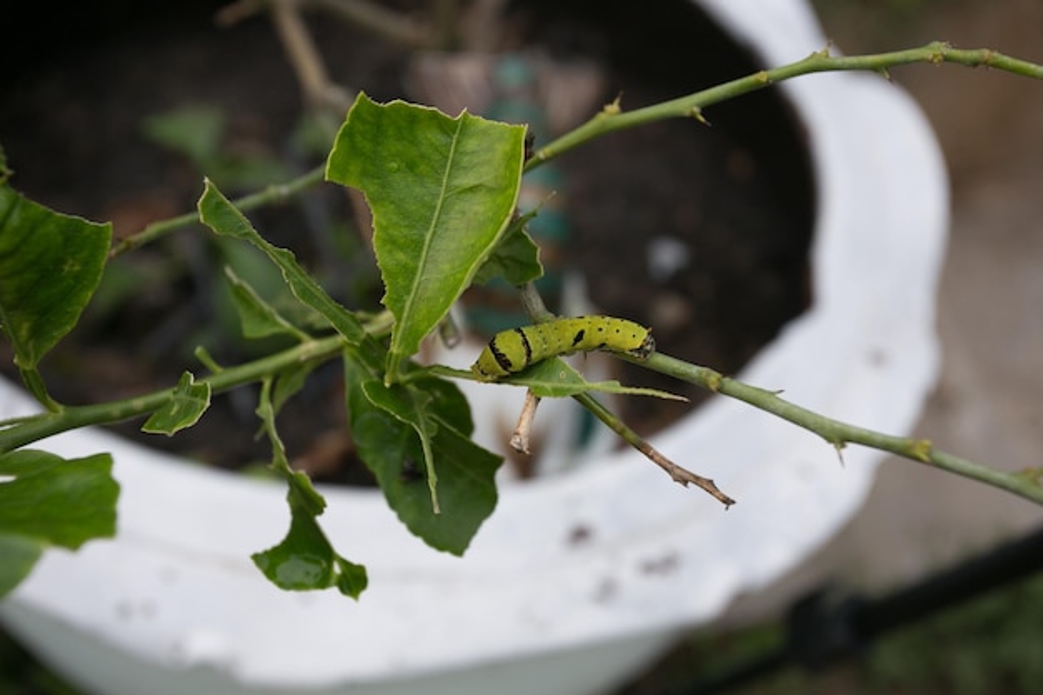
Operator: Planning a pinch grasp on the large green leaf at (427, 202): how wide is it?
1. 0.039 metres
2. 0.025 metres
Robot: 1.
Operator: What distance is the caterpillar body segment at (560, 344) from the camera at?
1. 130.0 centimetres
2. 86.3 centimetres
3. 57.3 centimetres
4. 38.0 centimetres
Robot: 4.
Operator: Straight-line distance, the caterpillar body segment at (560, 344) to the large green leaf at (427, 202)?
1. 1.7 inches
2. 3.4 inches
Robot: 1.
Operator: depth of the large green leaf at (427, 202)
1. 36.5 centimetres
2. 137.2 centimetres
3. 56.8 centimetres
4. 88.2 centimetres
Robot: 1.
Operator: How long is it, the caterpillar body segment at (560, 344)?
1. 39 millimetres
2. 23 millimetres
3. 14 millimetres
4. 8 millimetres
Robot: 1.
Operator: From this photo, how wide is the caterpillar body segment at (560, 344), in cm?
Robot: 0.7 centimetres
